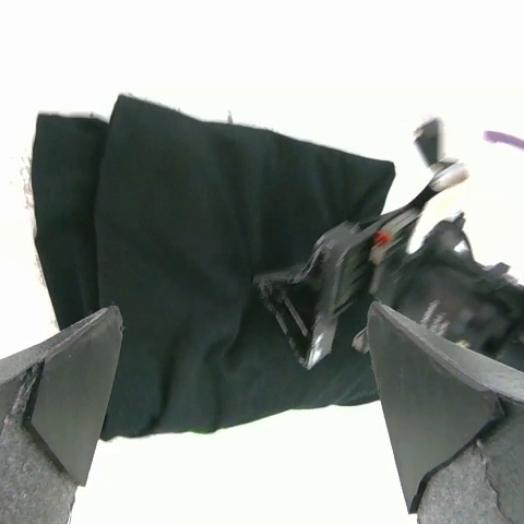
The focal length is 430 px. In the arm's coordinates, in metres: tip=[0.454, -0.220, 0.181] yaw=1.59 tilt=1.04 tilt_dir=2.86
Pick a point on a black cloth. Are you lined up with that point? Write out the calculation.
Black cloth: at (165, 206)
Where the gripper would land if it went straight down: (144, 311)
Error right in the picture ≈ 0.011 m
Error up in the picture ≈ 0.069 m
Picture right, in the arm's axes = (cos(yaw), sin(yaw)) = (cos(1.59), sin(1.59)) = (-0.019, 1.000)
Picture up, in the arm's axes = (-sin(yaw), cos(yaw)) = (-1.000, -0.019)
Move = error right * picture right + error up * picture up = 0.011 * (-0.019, 1.000) + 0.069 * (-1.000, -0.019) = (-0.069, 0.010) m
New position = tip + move = (0.454, -0.220) + (-0.069, 0.010) = (0.385, -0.210) m
Distance to move = sqrt((-0.069)^2 + 0.010^2) = 0.070 m
Lined up (within 0.02 m)? 0.070 >= 0.02, so no
